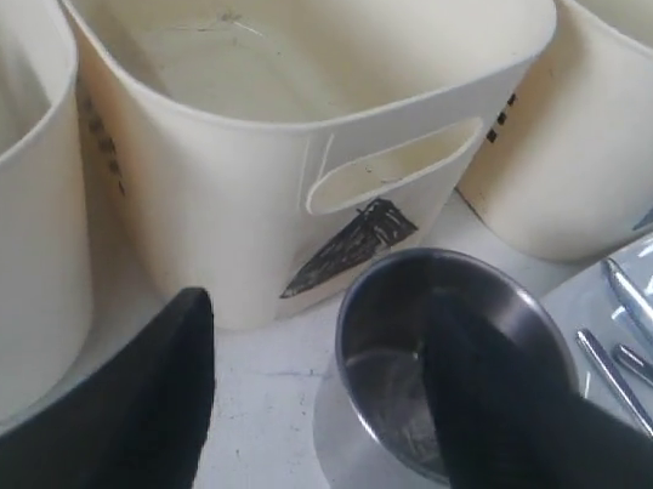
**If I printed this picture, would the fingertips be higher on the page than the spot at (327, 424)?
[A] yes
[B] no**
A

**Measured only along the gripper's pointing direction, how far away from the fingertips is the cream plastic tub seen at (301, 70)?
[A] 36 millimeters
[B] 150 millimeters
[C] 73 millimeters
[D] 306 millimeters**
D

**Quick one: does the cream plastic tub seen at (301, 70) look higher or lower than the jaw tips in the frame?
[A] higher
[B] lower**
A

